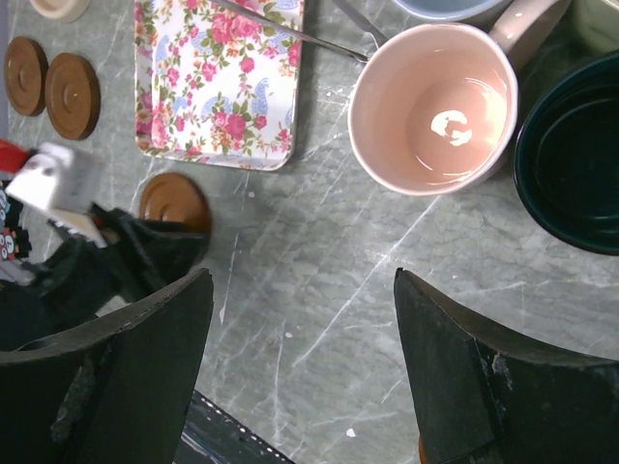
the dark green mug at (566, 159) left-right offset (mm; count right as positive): +161
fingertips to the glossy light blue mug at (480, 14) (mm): 147
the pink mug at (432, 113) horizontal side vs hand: right
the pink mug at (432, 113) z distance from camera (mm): 272
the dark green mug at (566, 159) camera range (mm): 236
